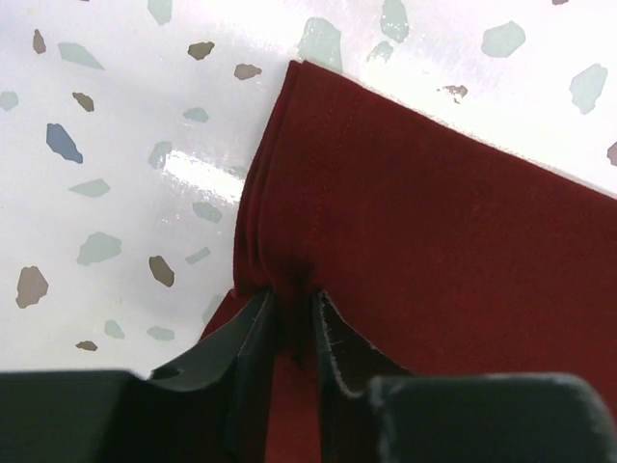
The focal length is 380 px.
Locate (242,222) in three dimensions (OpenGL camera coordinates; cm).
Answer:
(-2.7, 0.5, -14.1)

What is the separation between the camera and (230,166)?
0.447 feet

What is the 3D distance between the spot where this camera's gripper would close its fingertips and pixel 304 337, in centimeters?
2.0

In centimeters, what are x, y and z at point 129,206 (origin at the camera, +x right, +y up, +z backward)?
(-7.0, 1.0, -14.1)

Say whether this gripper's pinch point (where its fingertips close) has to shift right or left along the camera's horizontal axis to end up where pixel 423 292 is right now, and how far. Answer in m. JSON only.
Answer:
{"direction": "right", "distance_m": 0.051}

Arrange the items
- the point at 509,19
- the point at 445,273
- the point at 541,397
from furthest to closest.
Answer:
the point at 445,273, the point at 509,19, the point at 541,397

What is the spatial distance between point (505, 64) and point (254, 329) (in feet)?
0.39

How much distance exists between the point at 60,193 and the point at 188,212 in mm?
48

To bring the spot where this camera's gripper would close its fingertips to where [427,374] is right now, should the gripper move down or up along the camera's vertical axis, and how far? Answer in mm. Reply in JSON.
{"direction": "down", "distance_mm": 35}

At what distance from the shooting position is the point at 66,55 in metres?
0.12

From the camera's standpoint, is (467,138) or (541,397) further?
(467,138)

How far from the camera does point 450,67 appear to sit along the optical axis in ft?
0.41

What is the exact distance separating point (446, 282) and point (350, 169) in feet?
0.19

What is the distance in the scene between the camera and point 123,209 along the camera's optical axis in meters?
0.14

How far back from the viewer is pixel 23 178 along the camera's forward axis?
13.8 centimetres

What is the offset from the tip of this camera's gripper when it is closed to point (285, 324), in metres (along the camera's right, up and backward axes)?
(-0.004, -0.012, -0.004)

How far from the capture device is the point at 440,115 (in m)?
0.13

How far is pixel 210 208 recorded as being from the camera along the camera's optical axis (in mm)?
141

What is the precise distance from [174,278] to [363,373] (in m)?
0.10

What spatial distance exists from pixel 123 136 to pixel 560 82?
0.502ft

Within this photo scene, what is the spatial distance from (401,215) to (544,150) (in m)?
0.06

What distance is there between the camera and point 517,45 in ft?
0.40

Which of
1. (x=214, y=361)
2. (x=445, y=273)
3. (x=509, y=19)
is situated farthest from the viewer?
(x=445, y=273)

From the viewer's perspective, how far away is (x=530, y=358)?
0.16 meters

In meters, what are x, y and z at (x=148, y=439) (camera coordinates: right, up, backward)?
(-0.017, -0.021, -0.038)

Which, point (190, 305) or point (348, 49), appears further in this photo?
point (190, 305)

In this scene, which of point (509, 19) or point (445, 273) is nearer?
point (509, 19)
